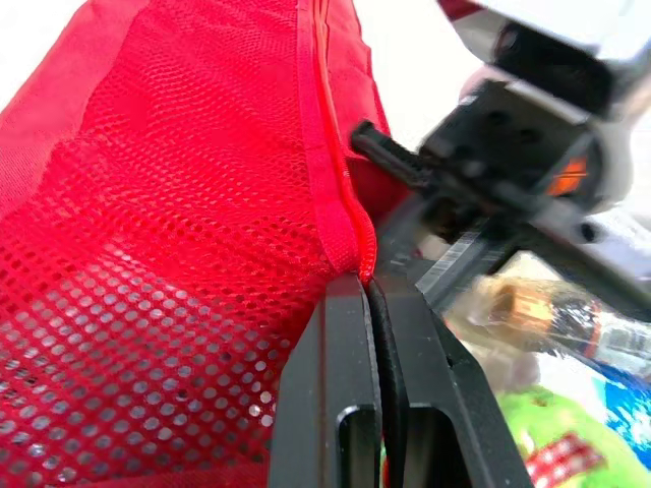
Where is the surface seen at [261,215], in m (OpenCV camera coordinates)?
(-0.020, -0.009, 0.122)

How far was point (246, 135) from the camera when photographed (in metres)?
0.15

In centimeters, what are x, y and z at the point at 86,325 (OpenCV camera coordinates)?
(-6.3, 2.1, 10.3)

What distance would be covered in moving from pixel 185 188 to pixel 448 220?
84 millimetres

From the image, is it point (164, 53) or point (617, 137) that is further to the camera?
point (164, 53)

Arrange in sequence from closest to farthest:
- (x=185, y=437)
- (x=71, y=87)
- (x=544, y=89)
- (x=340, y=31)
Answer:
(x=185, y=437), (x=544, y=89), (x=71, y=87), (x=340, y=31)

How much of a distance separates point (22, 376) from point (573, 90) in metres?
0.16

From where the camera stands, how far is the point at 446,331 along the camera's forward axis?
71 millimetres

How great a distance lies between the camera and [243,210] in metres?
0.12

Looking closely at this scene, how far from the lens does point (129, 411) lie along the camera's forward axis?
3.59 inches

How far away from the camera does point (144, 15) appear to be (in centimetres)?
19.9

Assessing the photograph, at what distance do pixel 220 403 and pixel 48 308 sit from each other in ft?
0.18

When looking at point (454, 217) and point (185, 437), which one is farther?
point (454, 217)

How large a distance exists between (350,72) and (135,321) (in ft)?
0.48

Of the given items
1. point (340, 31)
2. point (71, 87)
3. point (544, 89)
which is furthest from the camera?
point (340, 31)

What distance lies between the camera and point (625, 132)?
12.5cm

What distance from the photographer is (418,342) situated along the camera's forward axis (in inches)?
2.58

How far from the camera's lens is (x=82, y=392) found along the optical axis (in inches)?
3.69

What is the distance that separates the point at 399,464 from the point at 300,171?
0.10 meters

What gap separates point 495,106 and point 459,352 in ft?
0.28

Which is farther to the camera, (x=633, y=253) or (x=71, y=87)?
(x=71, y=87)

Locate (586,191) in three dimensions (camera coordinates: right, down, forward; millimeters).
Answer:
(79, -17, 120)

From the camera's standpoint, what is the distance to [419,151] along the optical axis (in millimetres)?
122
